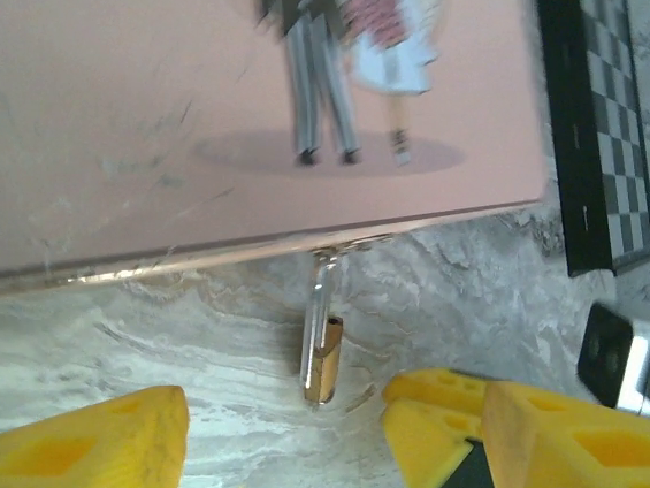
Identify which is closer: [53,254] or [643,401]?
[53,254]

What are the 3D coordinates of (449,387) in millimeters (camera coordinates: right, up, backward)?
(60, -69, -217)

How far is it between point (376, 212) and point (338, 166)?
1.8 cm

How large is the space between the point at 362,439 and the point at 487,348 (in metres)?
0.139

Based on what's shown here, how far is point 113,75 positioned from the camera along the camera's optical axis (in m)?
0.082

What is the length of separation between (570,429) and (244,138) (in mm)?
82

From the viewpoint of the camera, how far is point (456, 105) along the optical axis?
161mm

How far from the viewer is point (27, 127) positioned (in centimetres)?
7.2

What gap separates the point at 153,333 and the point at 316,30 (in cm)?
11.9

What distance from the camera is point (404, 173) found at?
0.137 m

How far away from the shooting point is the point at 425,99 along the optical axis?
14.8 centimetres

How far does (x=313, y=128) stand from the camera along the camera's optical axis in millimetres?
114

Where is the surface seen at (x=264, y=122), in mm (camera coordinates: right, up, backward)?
(-14, 28, -103)

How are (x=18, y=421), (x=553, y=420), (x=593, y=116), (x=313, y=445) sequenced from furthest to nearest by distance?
(x=593, y=116)
(x=313, y=445)
(x=18, y=421)
(x=553, y=420)

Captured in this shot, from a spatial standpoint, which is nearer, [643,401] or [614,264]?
[643,401]

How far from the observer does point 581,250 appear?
0.438m

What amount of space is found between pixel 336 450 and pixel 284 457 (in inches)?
1.28

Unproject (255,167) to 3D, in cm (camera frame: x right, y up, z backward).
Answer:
(-1.5, 1.7, -10.1)

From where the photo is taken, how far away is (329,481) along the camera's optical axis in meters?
0.219

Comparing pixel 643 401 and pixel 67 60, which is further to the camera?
pixel 643 401

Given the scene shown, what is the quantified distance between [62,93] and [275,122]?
1.76 inches

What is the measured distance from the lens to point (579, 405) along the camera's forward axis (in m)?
0.077

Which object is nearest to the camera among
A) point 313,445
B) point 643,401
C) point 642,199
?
point 643,401
